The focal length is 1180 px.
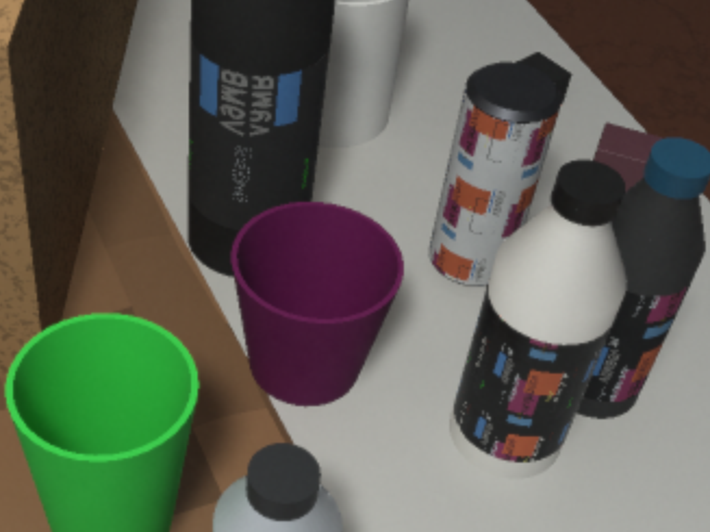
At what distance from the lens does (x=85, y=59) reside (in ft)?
2.282

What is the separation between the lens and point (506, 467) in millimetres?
629

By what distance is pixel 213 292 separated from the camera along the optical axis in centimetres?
70.8

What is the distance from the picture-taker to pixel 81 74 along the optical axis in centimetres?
68.4

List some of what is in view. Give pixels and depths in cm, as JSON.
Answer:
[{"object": "cup", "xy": [318, 283], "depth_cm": 67.8}, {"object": "can", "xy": [491, 168], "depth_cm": 66.7}, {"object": "bottle", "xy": [541, 326], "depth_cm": 55.4}]

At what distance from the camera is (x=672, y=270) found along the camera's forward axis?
593 mm

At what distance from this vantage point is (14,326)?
613 mm

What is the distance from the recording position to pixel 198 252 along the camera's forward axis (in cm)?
72.2
